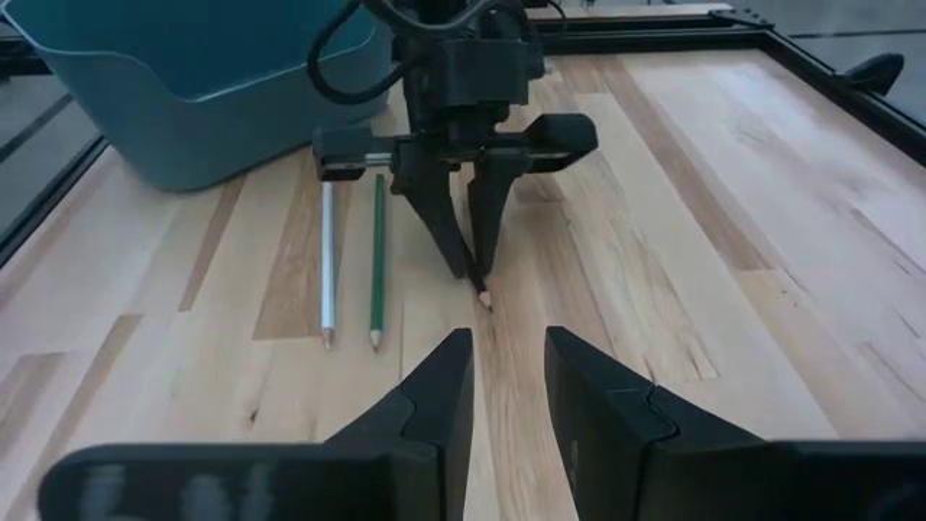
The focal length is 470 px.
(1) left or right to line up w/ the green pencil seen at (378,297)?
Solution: left
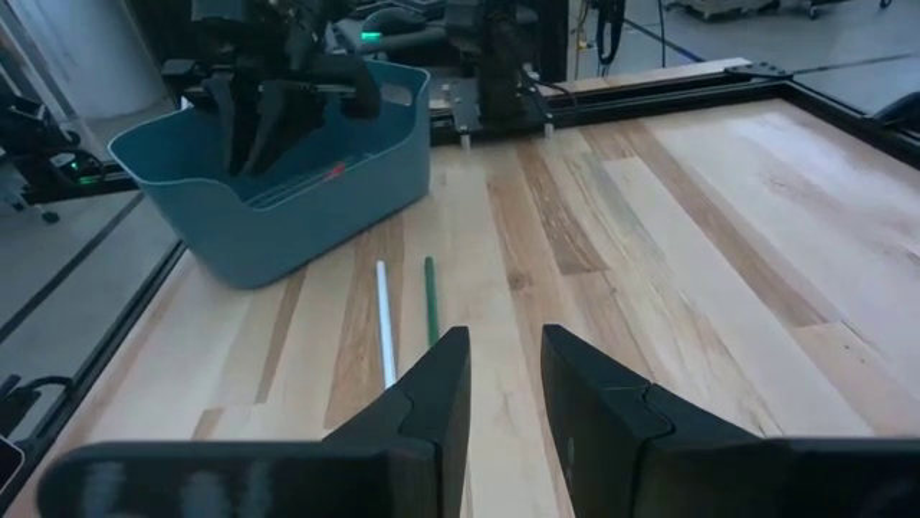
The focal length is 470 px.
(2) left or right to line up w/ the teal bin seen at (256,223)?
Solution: left
